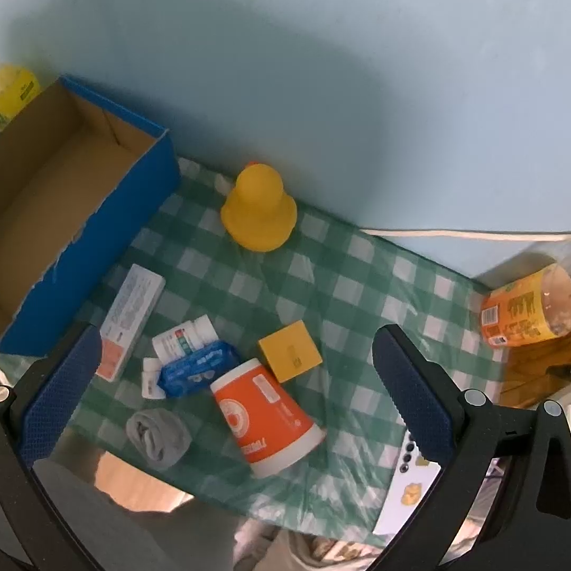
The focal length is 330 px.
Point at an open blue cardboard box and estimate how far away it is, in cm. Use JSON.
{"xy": [99, 270], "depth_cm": 35.5}
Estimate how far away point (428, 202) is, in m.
0.287
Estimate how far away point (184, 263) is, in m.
0.382
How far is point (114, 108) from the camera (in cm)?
34.3
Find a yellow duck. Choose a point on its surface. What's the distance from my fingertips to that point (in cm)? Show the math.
Where the fingertips would meet: pixel (242, 337), depth ≈ 12.9 cm
Yellow duck: pixel (260, 210), depth ≈ 34.6 cm
Ahead = object depth - fingertip depth = 34.6 - 12.9 = 21.7 cm
Right of the fingertips ≈ 2.2 cm
Down from the fingertips ≈ -7.6 cm
Distance = √(ahead² + right² + down²) = √(21.7² + 2.2² + (-7.6)²) = 23.1 cm
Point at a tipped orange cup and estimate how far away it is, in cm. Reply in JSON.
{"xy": [268, 414], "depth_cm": 26.2}
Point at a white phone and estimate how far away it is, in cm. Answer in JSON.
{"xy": [406, 490], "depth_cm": 27.1}
